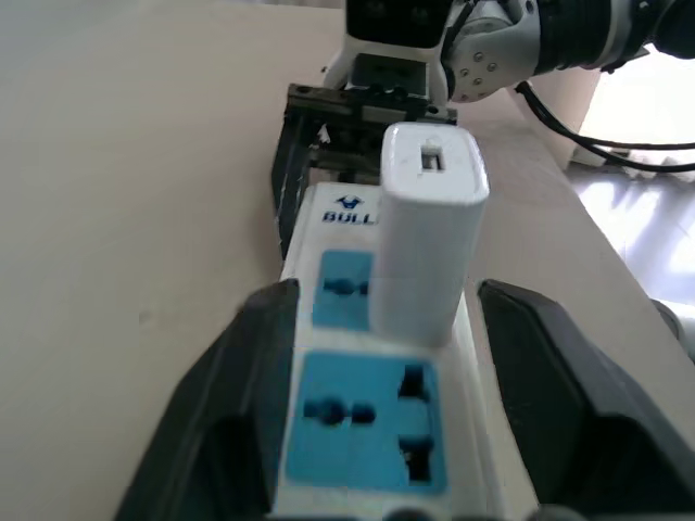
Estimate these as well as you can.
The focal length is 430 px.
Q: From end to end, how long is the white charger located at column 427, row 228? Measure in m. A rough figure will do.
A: about 0.06 meters
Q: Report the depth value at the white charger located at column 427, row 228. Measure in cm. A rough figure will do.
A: about 10 centimeters
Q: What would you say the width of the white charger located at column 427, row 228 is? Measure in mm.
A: about 22 millimeters
